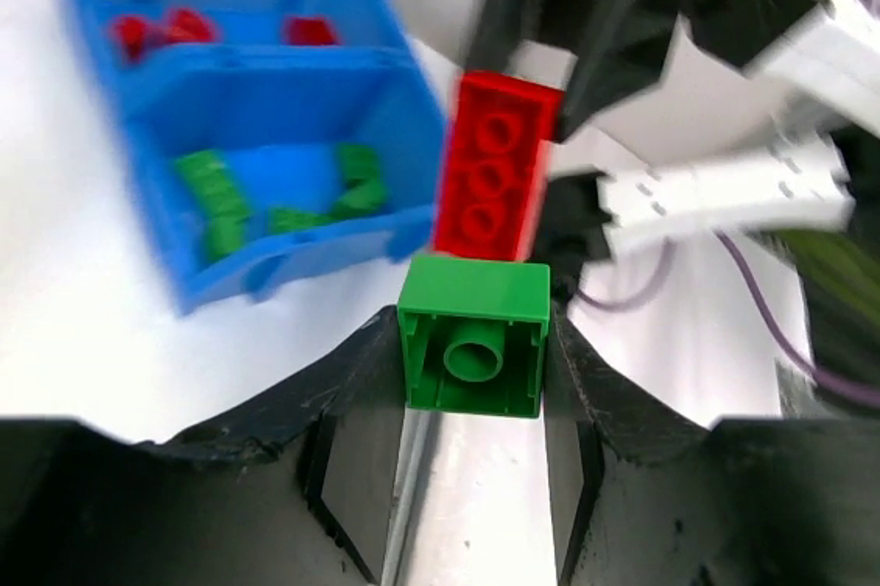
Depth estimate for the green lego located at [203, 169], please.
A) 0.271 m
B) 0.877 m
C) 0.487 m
C
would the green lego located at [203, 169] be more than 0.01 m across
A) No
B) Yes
B
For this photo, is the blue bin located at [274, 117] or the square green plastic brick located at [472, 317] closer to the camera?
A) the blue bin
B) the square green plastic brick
B
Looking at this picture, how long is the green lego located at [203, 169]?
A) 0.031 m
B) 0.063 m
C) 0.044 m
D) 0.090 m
B
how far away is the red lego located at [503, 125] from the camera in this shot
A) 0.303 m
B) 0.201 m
B
